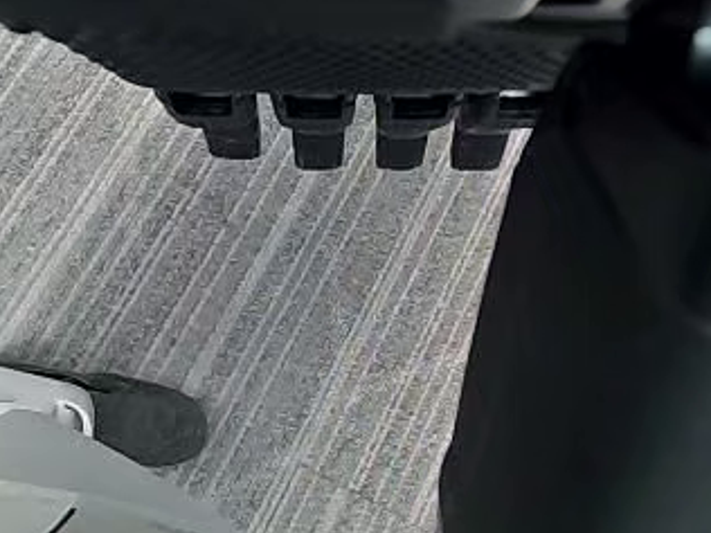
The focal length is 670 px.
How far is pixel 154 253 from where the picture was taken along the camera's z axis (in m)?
0.60

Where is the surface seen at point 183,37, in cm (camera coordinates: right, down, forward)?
(-1.7, -2.3, 6.8)

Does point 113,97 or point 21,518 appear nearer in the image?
point 21,518

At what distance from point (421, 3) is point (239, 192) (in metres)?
0.58

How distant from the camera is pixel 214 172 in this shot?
24.62 inches

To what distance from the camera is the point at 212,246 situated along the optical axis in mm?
617

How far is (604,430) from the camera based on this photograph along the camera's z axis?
0.154 feet

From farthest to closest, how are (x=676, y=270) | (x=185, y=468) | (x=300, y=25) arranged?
(x=185, y=468) > (x=300, y=25) > (x=676, y=270)

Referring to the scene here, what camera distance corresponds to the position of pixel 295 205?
64.3cm

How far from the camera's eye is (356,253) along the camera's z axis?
65.4 cm

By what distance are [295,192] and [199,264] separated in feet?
0.38

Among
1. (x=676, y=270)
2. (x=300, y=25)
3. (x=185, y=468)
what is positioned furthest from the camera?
(x=185, y=468)

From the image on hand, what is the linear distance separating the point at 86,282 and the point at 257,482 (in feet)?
0.76

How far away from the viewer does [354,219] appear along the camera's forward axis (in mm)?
657

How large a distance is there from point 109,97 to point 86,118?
0.089 feet

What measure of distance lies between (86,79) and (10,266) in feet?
0.58

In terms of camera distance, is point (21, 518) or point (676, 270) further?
point (21, 518)

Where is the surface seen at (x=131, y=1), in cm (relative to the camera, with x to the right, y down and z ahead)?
(-2.0, -2.4, 6.1)

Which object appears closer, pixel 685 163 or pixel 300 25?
pixel 685 163

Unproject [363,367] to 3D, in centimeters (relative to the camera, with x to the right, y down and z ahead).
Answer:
(0.8, 9.6, 64.3)

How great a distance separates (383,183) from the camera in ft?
2.20

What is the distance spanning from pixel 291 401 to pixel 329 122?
52.7 centimetres

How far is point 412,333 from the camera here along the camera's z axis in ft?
2.17
